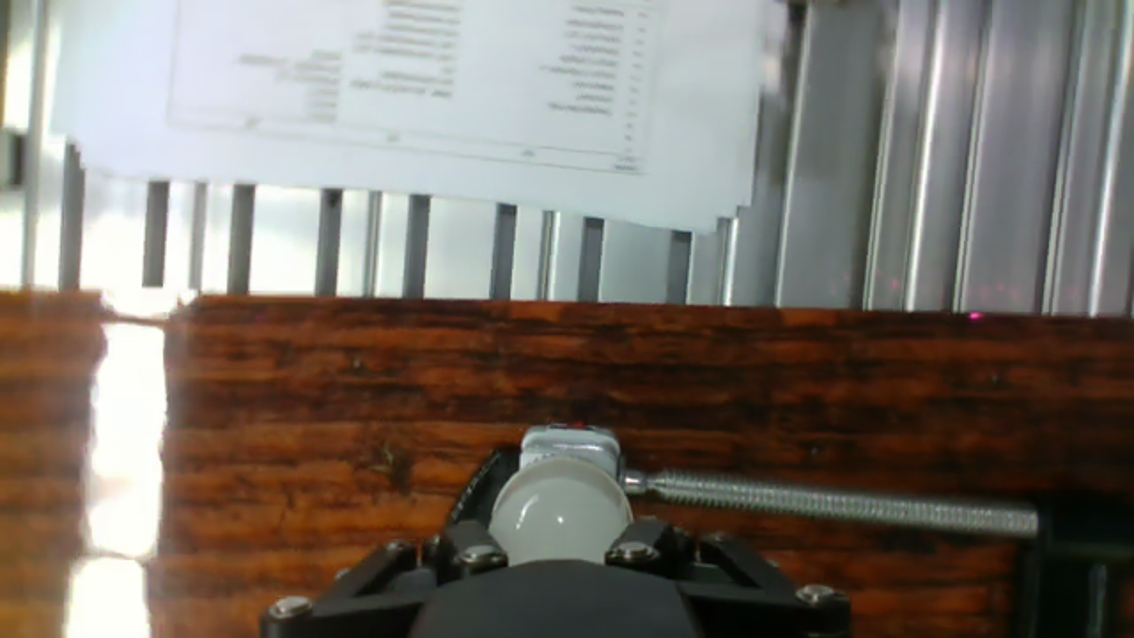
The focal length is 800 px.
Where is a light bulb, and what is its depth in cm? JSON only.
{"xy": [559, 502], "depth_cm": 24.5}
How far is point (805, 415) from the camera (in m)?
0.356
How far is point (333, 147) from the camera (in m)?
0.357
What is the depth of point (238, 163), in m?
0.359
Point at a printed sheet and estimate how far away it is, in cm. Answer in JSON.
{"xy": [426, 89], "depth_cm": 35.5}
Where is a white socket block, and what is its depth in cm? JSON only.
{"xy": [571, 440], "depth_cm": 33.6}
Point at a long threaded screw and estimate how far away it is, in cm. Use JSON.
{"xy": [833, 505], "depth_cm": 33.9}
